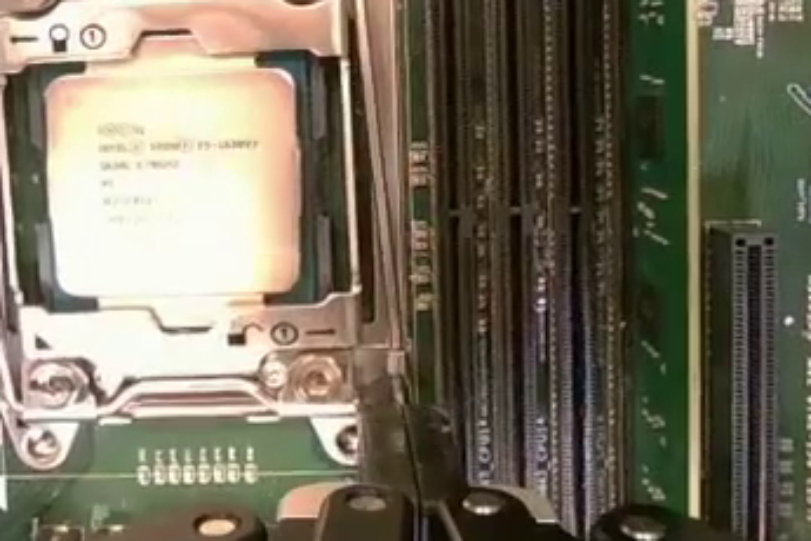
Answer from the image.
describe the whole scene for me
The camera looks down at a green motherboard, with a shiny processor held in a metal frame on the left and several long dark slots running vertically to its right. Another black slot is at the far right, past a pale strip on the board. Dark gripper parts with round metal fasteners show at the bottom, and the image is a bit blurry with strong glare on the processor.
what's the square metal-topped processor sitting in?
a metal socket frame on the green board
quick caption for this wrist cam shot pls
A close-up of a green circuit board with a processor in its metal socket, long dark memory slots beside it, and black gripper parts along the bottom edge.
For my lab report, what is the width of the chip at 168,177? Report lengths in centimeters.
4.2 centimetres
